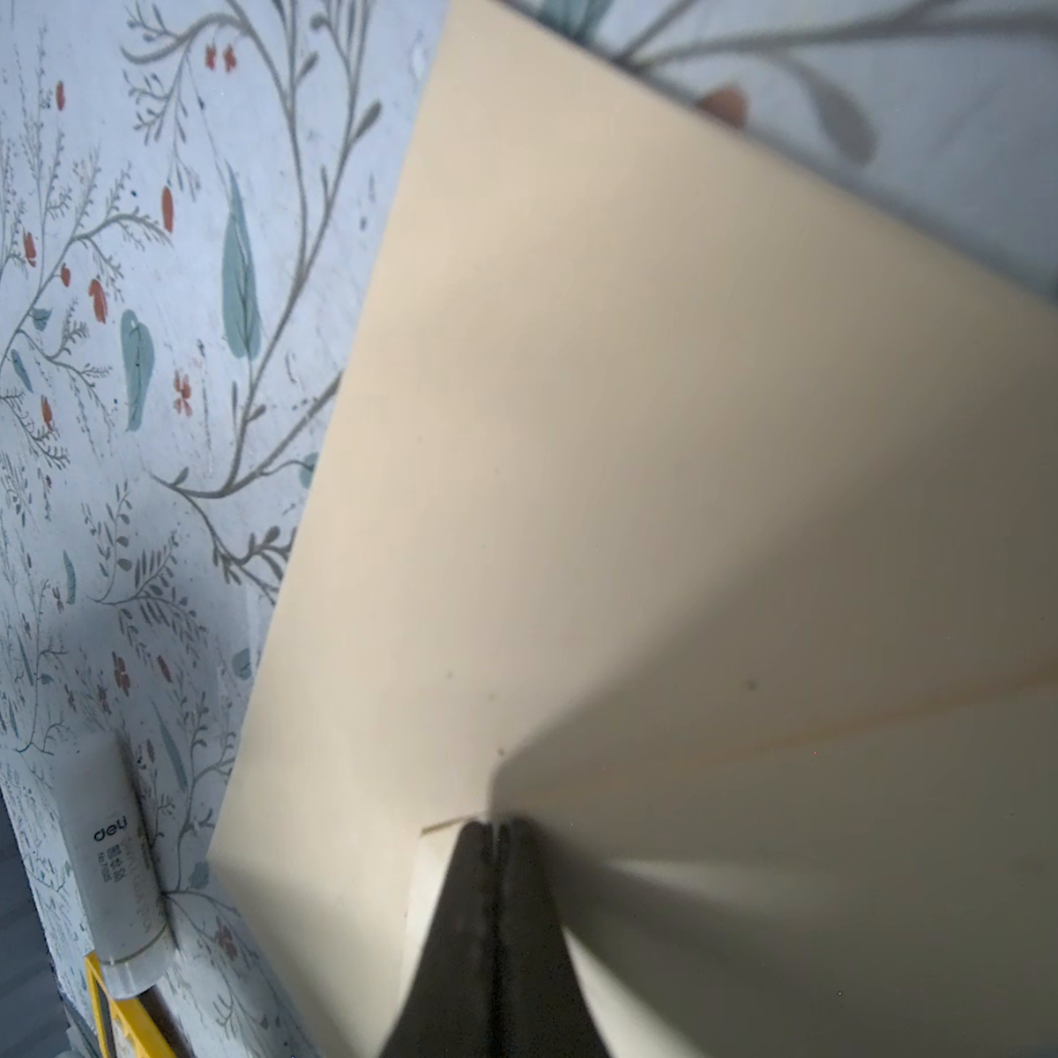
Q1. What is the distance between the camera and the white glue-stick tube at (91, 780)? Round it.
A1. about 9 inches

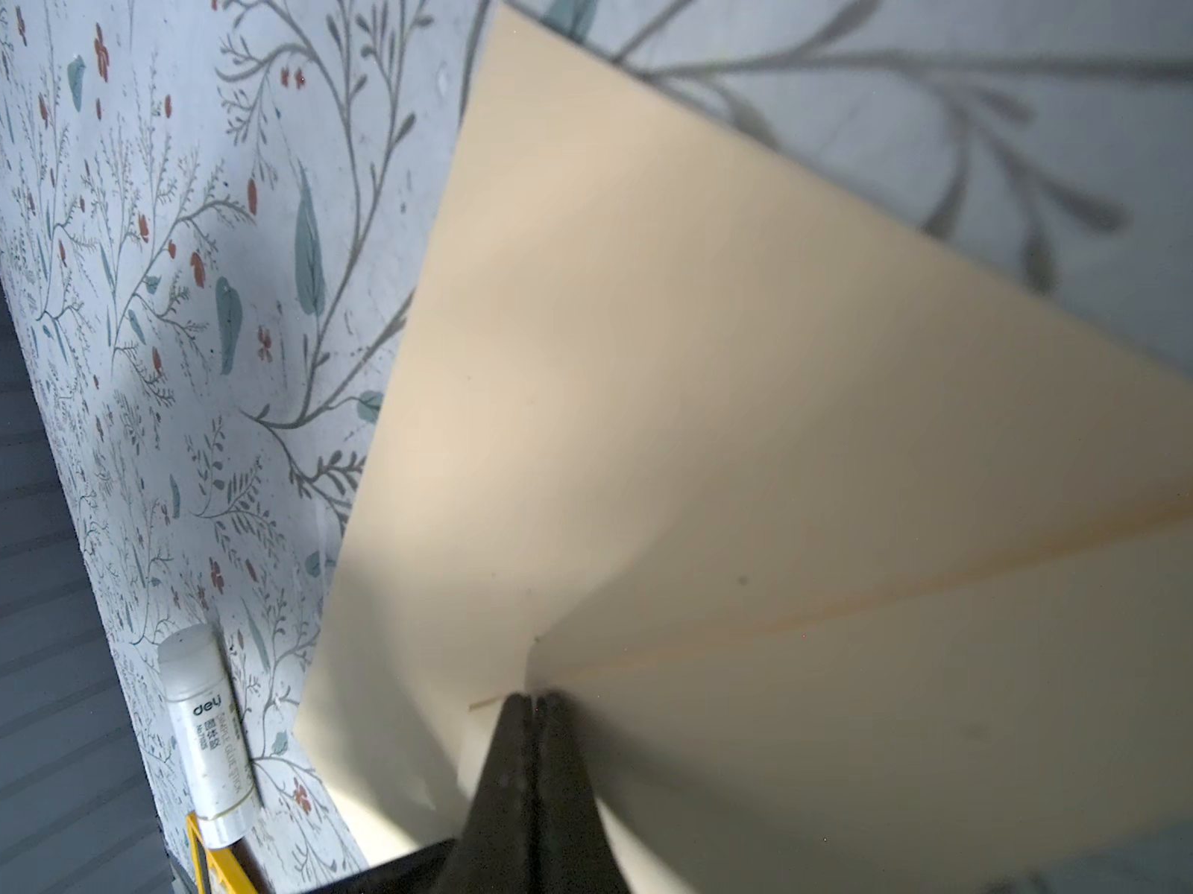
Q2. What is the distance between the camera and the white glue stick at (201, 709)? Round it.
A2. about 9 inches

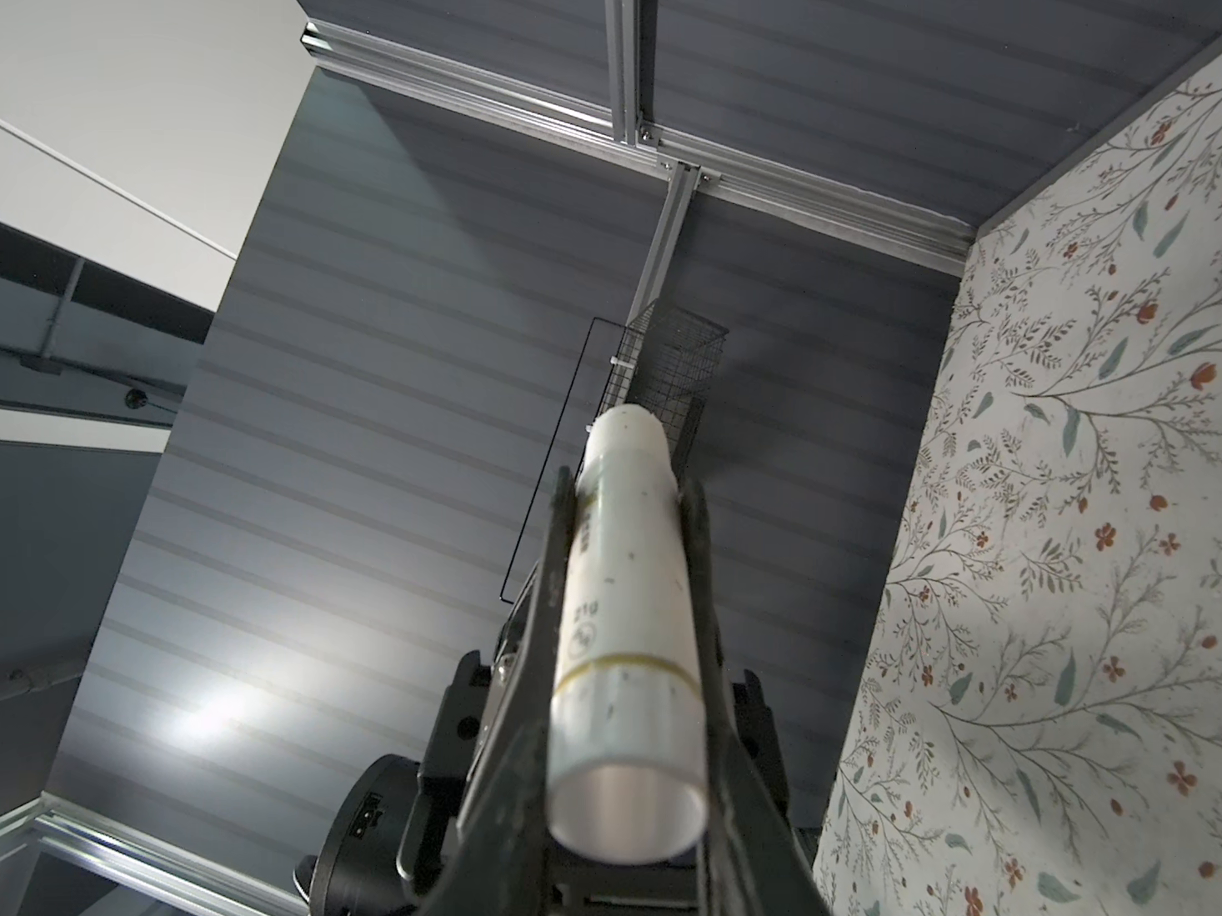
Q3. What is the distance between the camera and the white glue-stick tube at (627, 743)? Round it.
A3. about 3 inches

